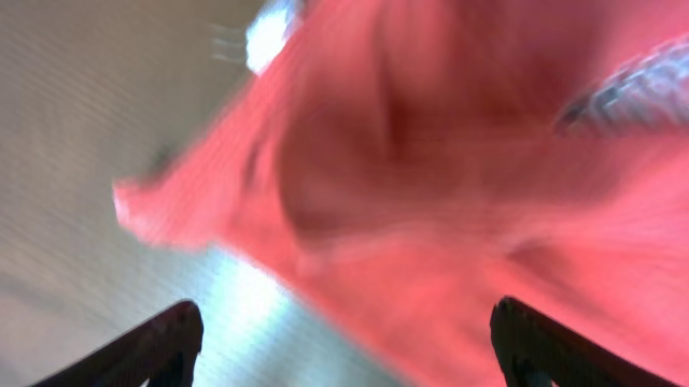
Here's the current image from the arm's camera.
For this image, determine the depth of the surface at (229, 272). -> 7.1 in
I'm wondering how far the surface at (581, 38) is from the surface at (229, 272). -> 7.9 in
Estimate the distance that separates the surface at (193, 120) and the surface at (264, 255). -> 2.9 in
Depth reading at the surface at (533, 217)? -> 6.4 in
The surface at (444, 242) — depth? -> 6.8 in
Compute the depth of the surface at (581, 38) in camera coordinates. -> 6.0 in
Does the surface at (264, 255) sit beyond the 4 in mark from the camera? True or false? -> true
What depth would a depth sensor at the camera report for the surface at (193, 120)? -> 6.7 in
